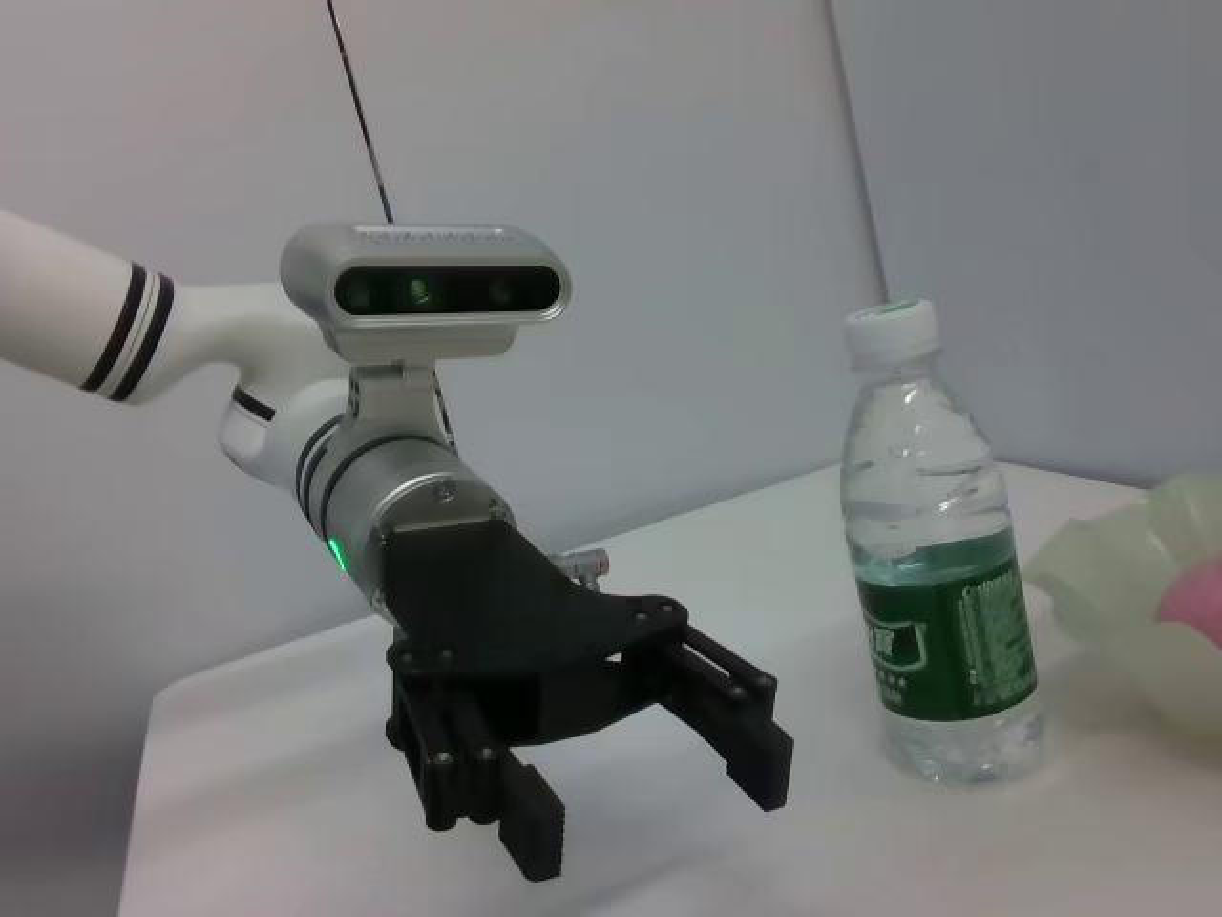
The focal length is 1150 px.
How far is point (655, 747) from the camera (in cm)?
52.3
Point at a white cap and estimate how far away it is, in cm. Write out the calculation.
Location: (898, 333)
Opposite edges: (848, 341), (936, 325)
Size in pixels = sqrt((936 - 848)**2 + (341 - 325)**2) = 89 px
True size ~ 3.1 cm
Distance = focal length * true size / size in pixels = 1150 * 3.1 / 89 = 40.1 cm
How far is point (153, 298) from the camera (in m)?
0.503
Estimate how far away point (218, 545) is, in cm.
79.4
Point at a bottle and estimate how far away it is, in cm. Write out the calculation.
Location: (923, 488)
Opposite edges: (891, 306), (971, 782)
Size in pixels = sqrt((971 - 891)**2 + (782 - 306)**2) = 483 px
True size ~ 17.7 cm
Distance = focal length * true size / size in pixels = 1150 * 17.7 / 483 = 42.1 cm
